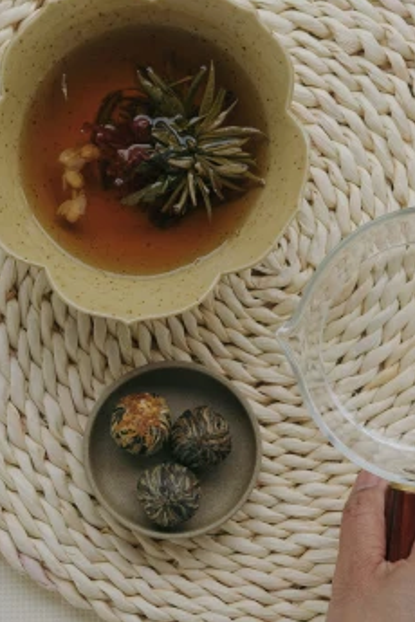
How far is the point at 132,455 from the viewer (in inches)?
24.2

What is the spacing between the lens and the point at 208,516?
2.00ft

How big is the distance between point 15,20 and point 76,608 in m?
0.31

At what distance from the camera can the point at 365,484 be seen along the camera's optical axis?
0.58 metres

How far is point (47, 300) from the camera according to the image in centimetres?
62

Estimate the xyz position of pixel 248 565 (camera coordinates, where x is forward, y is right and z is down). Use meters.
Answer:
(0.61, 0.02, 0.13)

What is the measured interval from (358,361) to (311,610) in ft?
0.44

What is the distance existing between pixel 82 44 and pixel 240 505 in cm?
25

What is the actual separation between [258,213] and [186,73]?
8 centimetres

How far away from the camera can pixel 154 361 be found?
2.02 feet

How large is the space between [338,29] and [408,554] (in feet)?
0.89

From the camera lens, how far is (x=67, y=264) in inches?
23.3

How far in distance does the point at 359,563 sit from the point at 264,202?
0.18 m

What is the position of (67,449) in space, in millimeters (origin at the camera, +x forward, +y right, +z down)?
(623, -74, 74)

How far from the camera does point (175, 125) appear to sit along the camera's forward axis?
59 cm

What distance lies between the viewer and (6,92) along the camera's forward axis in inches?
22.9

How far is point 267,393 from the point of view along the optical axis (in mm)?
616

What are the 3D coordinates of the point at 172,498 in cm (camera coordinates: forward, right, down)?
(59, -2, 9)
